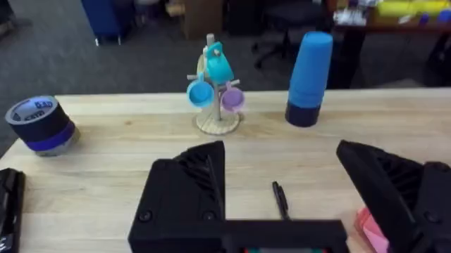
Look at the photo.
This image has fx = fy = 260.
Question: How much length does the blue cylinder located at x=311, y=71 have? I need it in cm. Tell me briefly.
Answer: The maximum extent of the blue cylinder located at x=311, y=71 is roughly 20.0 cm.

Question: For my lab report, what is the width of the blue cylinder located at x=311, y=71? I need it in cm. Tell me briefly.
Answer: The true width of the blue cylinder located at x=311, y=71 is 7.0 cm.

